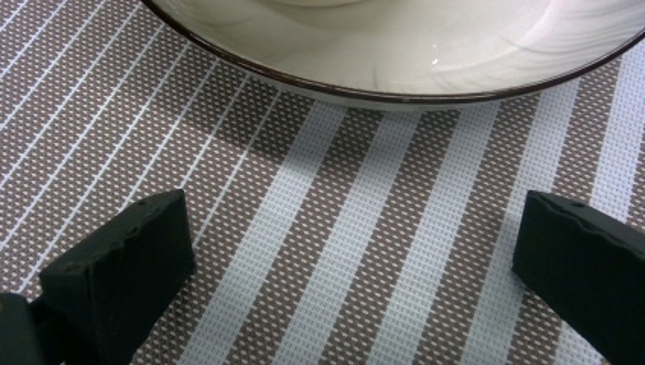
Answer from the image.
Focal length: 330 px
Find the depth of the spot at pixel 411,244.
Close to 96mm.
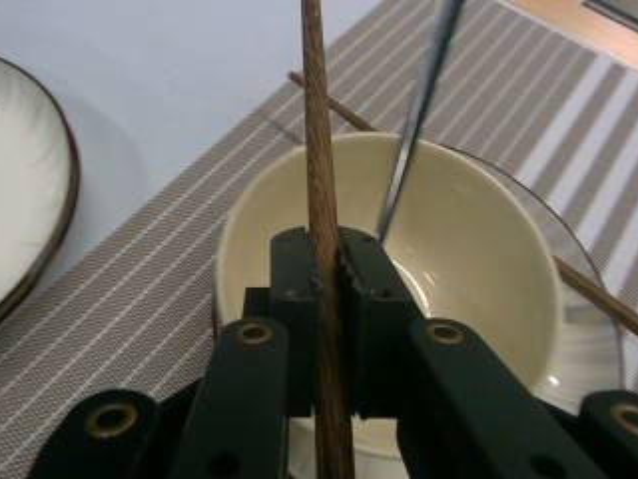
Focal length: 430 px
Find the depth of the spot at pixel 64,140.
Close to 199mm.
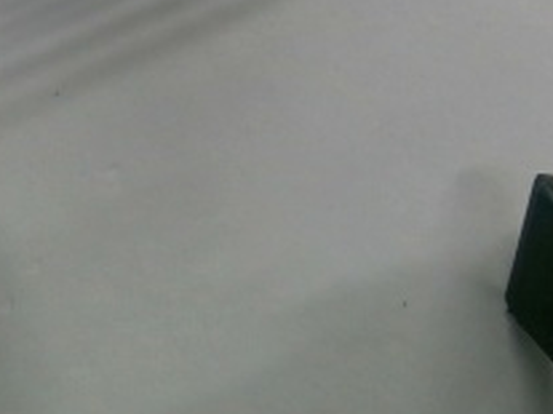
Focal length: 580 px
Find the depth of the spot at pixel 287,375.
Close to 96mm.
